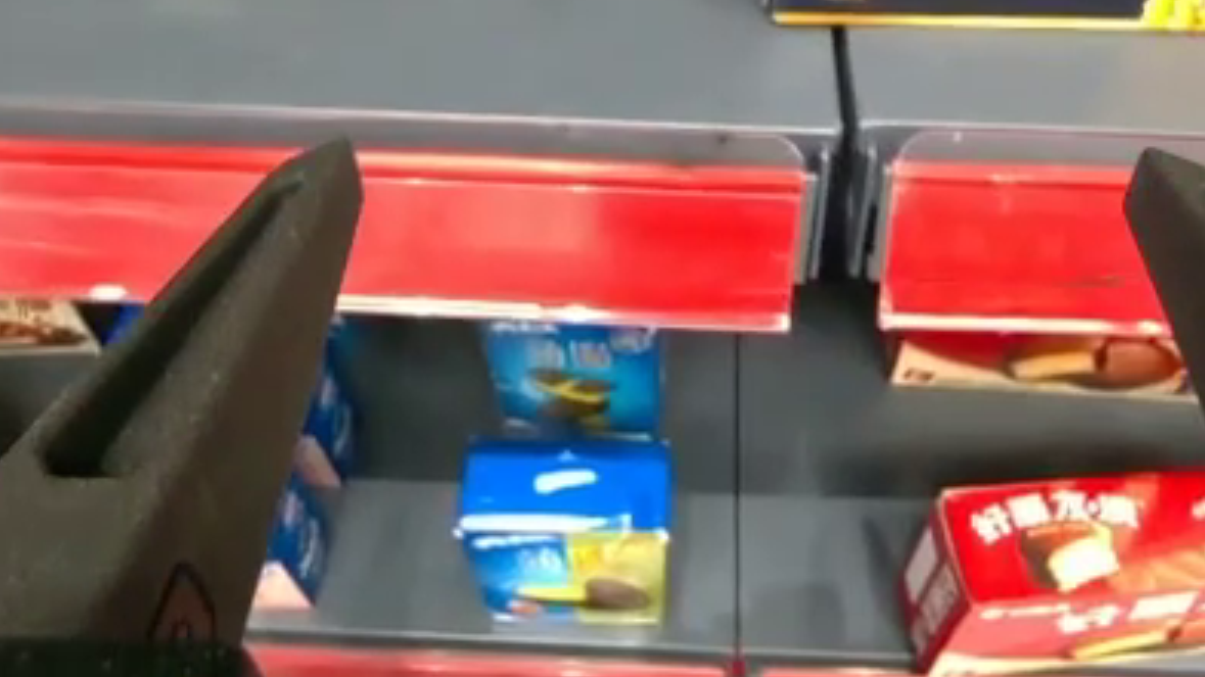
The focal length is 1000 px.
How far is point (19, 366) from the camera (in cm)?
62.4
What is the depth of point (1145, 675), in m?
0.522
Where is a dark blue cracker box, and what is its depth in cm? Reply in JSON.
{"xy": [565, 500], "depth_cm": 45.8}
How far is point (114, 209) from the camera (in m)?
0.229
